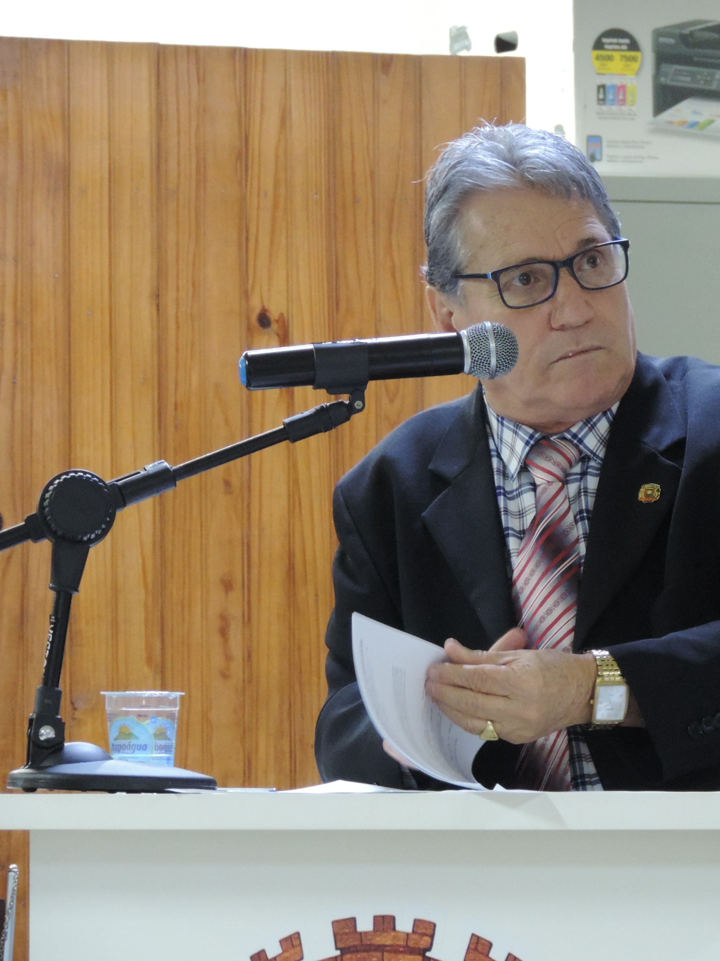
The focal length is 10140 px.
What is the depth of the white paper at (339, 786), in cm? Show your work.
Edge pixels: (287, 790), (406, 790)
Real size across the line of sight ≈ 10.5 cm
Size in the image = 406 - 287 = 119 px
Depth = focal length × real size / size in the image = 10140 × 10.5 / 119 = 894.7 cm
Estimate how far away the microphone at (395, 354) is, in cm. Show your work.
Edge pixels: (239, 376), (517, 346)
Real size across the line of sight ≈ 24.8 cm
Size in the image = √((517 - 239)² + (376 - 346)²) = 280 px
Depth = focal length × real size / size in the image = 10140 × 24.8 / 280 = 898.1 cm
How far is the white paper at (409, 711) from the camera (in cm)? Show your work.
Edge pixels: (353, 613), (481, 789)
Real size across the line of sight ≈ 19.3 cm
Size in the image = √((481 - 353)² + (789 - 613)²) = 218 px
Depth = focal length × real size / size in the image = 10140 × 19.3 / 218 = 897.7 cm
